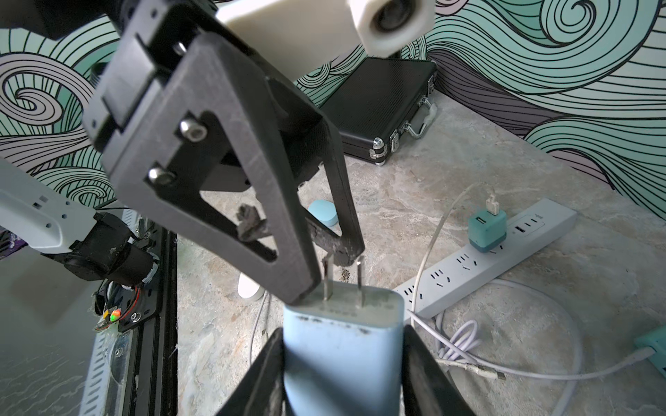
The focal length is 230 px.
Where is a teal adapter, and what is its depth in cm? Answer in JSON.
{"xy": [487, 230], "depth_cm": 29.7}
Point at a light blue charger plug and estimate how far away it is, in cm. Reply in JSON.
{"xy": [342, 360], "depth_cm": 7.6}
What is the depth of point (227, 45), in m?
0.07
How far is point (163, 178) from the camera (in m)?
0.08
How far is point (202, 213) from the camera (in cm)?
8.6
